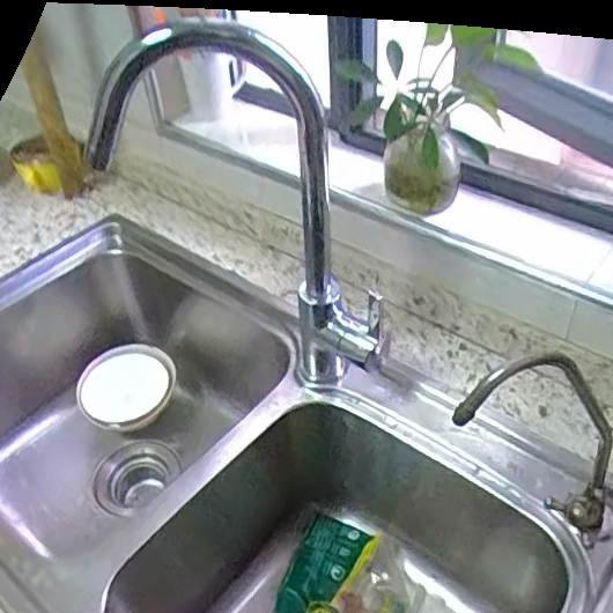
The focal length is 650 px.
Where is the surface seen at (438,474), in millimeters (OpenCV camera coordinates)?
(124, 157, 611)

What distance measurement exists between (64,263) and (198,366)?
0.229 meters

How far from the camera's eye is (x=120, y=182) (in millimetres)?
978

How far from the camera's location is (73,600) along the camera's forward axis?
523mm

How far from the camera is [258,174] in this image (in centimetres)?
80.0

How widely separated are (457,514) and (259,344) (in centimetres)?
32.9

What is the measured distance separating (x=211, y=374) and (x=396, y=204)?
37.6 cm

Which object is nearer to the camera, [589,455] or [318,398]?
[589,455]

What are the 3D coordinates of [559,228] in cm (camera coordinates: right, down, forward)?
(26.6, -8.2, 68.8)

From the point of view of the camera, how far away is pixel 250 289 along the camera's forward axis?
30.76 inches

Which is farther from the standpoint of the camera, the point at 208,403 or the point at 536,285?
the point at 208,403

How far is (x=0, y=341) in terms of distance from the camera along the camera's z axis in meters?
0.857

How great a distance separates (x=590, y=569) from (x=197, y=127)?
677 millimetres

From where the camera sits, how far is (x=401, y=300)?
728 millimetres

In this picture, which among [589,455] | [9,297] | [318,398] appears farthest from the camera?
[9,297]

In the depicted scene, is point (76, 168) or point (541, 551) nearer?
point (541, 551)

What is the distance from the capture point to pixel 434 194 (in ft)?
2.189

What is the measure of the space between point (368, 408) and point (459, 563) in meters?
0.190

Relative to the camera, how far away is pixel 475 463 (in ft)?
1.939

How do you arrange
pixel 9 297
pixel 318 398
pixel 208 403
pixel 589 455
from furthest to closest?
1. pixel 208 403
2. pixel 9 297
3. pixel 318 398
4. pixel 589 455

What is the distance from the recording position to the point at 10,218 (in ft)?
3.034

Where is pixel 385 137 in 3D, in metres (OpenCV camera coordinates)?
(0.085, -0.181, 0.699)

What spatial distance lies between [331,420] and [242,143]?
479 mm
